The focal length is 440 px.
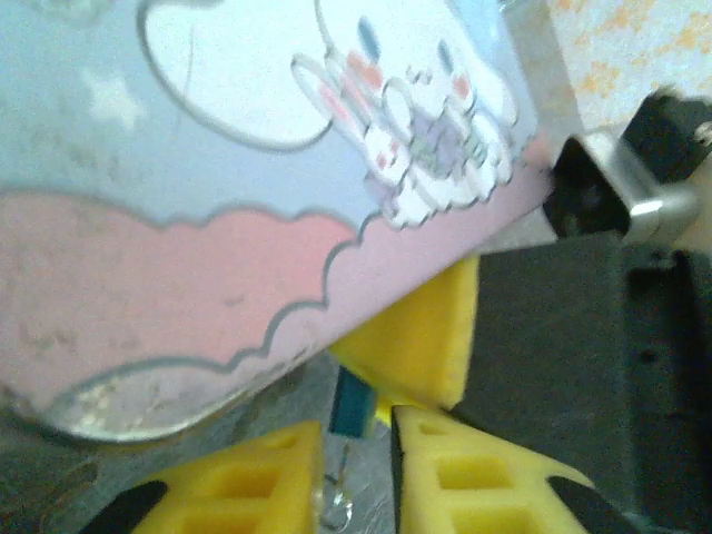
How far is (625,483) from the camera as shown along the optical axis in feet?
0.236

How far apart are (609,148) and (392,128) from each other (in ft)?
0.317

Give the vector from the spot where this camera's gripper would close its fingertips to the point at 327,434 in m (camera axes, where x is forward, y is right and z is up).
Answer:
(0.056, -0.009, -0.022)

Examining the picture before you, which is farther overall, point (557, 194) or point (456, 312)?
point (557, 194)

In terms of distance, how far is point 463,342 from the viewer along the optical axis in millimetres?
88

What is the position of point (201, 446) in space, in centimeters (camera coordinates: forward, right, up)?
(11.6, -4.0, -4.8)

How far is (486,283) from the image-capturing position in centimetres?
9.4

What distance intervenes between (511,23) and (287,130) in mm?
509

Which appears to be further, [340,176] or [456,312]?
[456,312]

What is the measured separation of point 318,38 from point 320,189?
0.025 meters

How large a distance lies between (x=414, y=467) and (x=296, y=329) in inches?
1.23

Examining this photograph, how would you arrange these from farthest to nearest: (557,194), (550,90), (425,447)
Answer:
(550,90), (557,194), (425,447)

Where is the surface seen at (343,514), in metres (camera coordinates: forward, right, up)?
(0.146, -0.002, -0.083)

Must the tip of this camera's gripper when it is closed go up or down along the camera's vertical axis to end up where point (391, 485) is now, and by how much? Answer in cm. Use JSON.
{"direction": "down", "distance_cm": 4.8}

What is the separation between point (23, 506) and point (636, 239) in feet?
0.557

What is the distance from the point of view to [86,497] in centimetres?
9.5

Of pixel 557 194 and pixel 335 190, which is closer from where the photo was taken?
pixel 335 190

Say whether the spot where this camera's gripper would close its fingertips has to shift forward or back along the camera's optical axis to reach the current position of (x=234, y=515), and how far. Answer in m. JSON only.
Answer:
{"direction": "back", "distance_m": 0.035}

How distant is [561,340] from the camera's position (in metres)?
0.086

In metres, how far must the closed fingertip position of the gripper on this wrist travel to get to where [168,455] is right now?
0.051

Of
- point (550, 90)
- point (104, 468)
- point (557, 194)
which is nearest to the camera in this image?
point (104, 468)

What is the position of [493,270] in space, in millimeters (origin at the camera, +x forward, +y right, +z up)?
(95, 31, -1)

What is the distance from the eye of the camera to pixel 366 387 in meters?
0.106

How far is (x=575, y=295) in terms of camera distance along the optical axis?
0.298 feet

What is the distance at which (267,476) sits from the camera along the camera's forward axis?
6.8 centimetres

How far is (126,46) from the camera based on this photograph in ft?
0.153

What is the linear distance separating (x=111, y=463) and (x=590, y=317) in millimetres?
110
